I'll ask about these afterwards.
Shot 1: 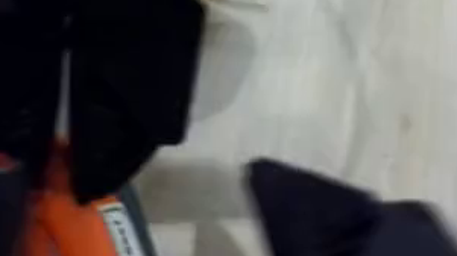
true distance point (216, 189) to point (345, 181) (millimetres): 79
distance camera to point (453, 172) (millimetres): 367
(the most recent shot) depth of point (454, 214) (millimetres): 361
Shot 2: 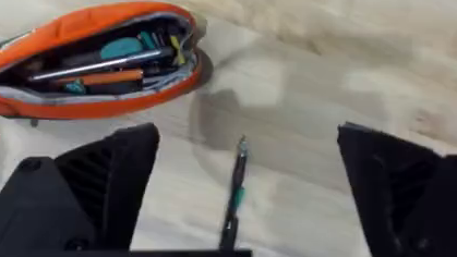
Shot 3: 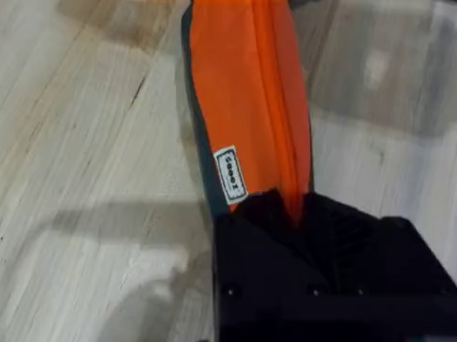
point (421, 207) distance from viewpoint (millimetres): 296
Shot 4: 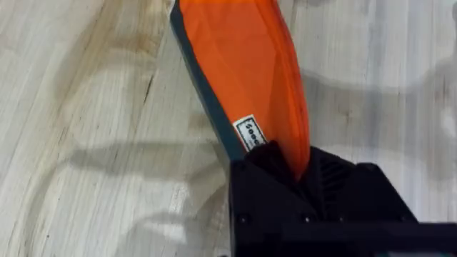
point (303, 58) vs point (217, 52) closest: point (217, 52)
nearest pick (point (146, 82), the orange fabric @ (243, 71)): orange fabric @ (243, 71)
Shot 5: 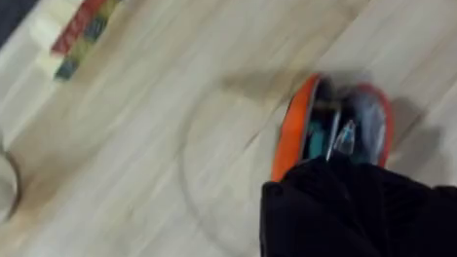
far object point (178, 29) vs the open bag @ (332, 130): point (178, 29)
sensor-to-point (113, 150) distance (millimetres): 455
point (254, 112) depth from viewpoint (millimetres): 431
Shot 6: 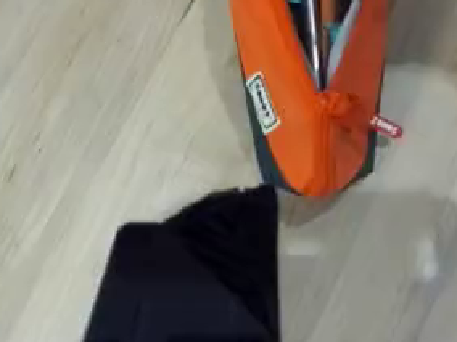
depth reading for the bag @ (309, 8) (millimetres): 385
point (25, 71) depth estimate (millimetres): 441
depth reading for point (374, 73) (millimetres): 351
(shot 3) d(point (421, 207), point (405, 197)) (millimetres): 16
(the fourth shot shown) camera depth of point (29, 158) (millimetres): 221
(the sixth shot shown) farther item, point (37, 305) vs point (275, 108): point (37, 305)
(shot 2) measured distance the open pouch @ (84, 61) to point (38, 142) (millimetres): 114
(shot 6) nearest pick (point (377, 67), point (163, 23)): point (377, 67)
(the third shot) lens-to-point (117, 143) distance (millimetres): 269
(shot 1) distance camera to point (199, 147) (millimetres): 326
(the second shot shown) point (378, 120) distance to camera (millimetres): 433
